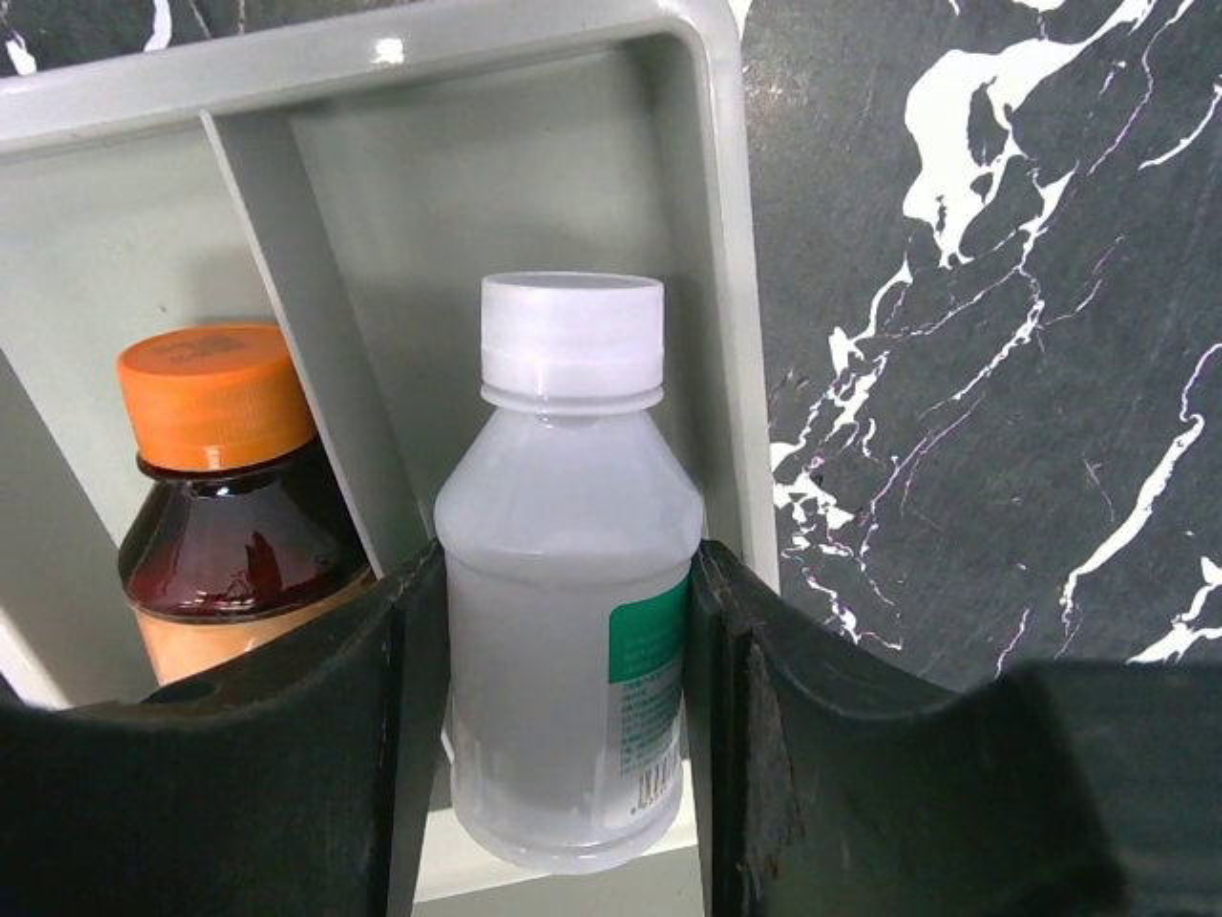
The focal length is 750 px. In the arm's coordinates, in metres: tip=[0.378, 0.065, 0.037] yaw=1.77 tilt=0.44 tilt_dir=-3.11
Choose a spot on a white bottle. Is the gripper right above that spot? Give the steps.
White bottle: pixel (569, 514)
Where the gripper would land: (571, 550)
Error right in the picture ~ -0.001 m
Error up in the picture ~ 0.026 m
Picture right, in the arm's axes = (cos(yaw), sin(yaw)) = (cos(1.77), sin(1.77)) = (-0.198, 0.980)
Picture up, in the arm's axes = (-sin(yaw), cos(yaw)) = (-0.980, -0.198)
Move = error right * picture right + error up * picture up = -0.001 * (-0.198, 0.980) + 0.026 * (-0.980, -0.198) = (-0.025, -0.006) m
New position = tip + move = (0.378, 0.065) + (-0.025, -0.006) = (0.353, 0.059) m
Distance to move = sqrt((-0.025)**2 + (-0.006)**2) = 0.026 m
Lined up (within 0.02 m)? 0.026 >= 0.02, so no
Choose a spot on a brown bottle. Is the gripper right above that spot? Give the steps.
Brown bottle: pixel (239, 549)
Where the gripper would land: (571, 550)
Error right in the picture ~ -0.054 m
Error up in the picture ~ 0.014 m
Picture right, in the arm's axes = (cos(yaw), sin(yaw)) = (cos(1.77), sin(1.77)) = (-0.198, 0.980)
Picture up, in the arm's axes = (-sin(yaw), cos(yaw)) = (-0.980, -0.198)
Move = error right * picture right + error up * picture up = -0.054 * (-0.198, 0.980) + 0.014 * (-0.980, -0.198) = (-0.003, -0.056) m
New position = tip + move = (0.378, 0.065) + (-0.003, -0.056) = (0.375, 0.009) m
Distance to move = sqrt((-0.003)**2 + (-0.056)**2) = 0.056 m
Lined up (within 0.02 m)? 0.056 >= 0.02, so no
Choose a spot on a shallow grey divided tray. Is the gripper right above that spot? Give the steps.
Shallow grey divided tray: pixel (325, 176)
Where the gripper would land: (571, 550)
Error right in the picture ~ -0.042 m
Error up in the picture ~ 0.068 m
Picture right, in the arm's axes = (cos(yaw), sin(yaw)) = (cos(1.77), sin(1.77)) = (-0.198, 0.980)
Picture up, in the arm's axes = (-sin(yaw), cos(yaw)) = (-0.980, -0.198)
Move = error right * picture right + error up * picture up = -0.042 * (-0.198, 0.980) + 0.068 * (-0.980, -0.198) = (-0.058, -0.055) m
New position = tip + move = (0.378, 0.065) + (-0.058, -0.055) = (0.320, 0.010) m
Distance to move = sqrt((-0.058)**2 + (-0.055)**2) = 0.080 m
Lined up (within 0.02 m)? 0.080 >= 0.02, so no
